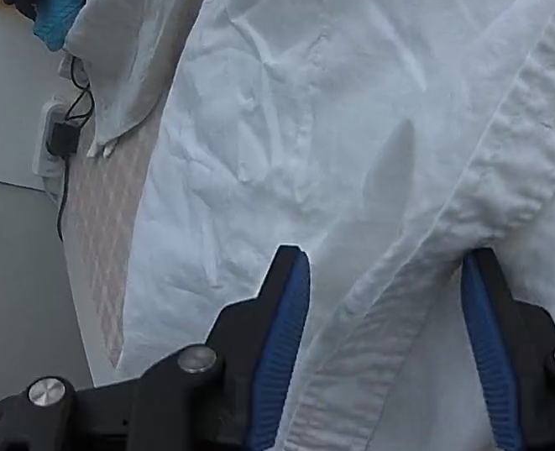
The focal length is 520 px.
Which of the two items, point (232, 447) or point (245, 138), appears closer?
point (232, 447)

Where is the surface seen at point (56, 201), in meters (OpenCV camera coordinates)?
(-0.341, -0.024, 0.747)

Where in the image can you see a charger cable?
(63,144)

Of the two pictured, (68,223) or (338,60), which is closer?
(338,60)

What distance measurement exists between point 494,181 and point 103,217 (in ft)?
1.361

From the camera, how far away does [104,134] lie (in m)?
0.460

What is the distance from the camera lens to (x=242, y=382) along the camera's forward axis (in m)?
0.082

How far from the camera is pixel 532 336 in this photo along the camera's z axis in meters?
0.081

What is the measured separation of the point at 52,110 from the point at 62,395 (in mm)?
685

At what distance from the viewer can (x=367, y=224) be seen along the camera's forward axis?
0.441 feet

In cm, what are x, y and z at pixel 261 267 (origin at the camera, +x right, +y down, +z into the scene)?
(-0.6, 1.4, 17.8)

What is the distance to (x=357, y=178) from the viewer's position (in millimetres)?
139

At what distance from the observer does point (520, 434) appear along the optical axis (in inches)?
2.60

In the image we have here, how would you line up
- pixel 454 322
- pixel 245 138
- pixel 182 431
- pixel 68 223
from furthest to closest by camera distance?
pixel 68 223
pixel 245 138
pixel 454 322
pixel 182 431

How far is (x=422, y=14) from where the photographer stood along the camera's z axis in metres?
0.122

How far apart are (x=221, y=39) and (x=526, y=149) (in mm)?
134

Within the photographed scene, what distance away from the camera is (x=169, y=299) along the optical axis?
0.722ft

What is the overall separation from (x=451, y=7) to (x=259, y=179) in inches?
3.42
